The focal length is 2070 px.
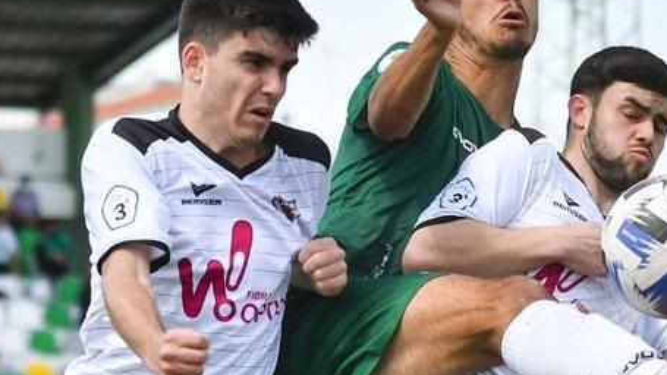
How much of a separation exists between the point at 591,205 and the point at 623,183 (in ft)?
0.42

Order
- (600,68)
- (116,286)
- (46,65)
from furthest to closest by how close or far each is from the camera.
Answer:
(46,65)
(600,68)
(116,286)

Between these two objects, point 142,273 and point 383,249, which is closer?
point 142,273

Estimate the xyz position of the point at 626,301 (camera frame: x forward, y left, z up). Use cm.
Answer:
(600, -85, -33)

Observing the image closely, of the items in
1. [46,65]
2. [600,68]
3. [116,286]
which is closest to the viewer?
[116,286]

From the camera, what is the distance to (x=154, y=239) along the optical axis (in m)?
5.48

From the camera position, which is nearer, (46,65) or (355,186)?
(355,186)

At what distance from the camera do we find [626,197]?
595 centimetres

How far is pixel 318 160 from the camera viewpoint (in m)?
6.08

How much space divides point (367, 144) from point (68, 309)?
24690 mm

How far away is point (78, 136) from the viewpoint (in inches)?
1433

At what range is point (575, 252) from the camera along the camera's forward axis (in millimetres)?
6055

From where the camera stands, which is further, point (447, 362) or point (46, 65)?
point (46, 65)

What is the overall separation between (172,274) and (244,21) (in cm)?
71

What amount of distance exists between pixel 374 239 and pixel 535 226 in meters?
0.54

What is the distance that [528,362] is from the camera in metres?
5.52

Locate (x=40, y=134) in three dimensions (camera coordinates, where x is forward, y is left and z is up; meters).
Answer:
(36.99, 5.17, 0.94)

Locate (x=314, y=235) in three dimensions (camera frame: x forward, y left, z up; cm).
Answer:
(600, 5, -14)

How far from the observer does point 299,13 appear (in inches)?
226

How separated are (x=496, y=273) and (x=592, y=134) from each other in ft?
2.13

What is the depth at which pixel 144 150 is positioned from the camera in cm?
572

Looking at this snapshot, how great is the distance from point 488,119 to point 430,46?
88 cm

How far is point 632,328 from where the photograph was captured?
21.3ft
